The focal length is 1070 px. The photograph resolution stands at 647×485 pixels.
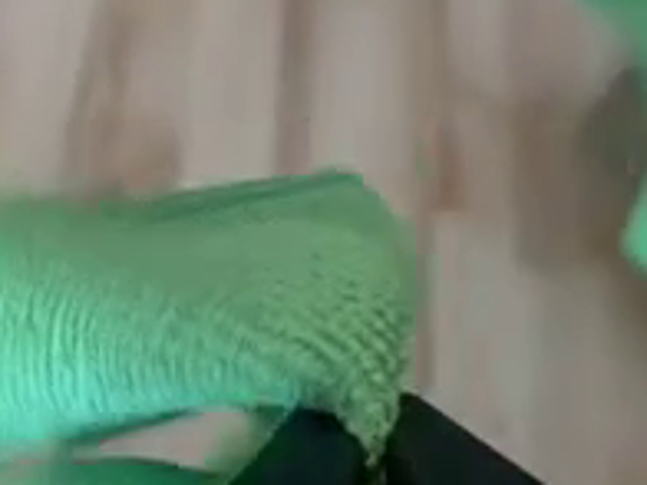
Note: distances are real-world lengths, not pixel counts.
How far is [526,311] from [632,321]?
59 mm

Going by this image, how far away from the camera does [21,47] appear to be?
0.537m

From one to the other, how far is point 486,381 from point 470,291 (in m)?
0.047

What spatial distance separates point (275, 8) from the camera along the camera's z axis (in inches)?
23.29

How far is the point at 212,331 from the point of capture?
0.361 ft

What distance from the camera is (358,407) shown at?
9.9cm

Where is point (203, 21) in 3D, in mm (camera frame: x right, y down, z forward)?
(-66, -119, 575)

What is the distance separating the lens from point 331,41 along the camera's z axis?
1.939 ft

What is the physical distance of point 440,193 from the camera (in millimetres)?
567

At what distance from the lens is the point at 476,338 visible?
0.534m

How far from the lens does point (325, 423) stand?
0.319 ft

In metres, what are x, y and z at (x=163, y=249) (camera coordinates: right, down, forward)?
(-0.018, 0.001, 0.119)

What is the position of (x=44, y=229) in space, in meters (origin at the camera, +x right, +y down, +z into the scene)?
(-0.033, -0.002, 0.124)

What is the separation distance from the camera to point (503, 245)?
1.844 ft
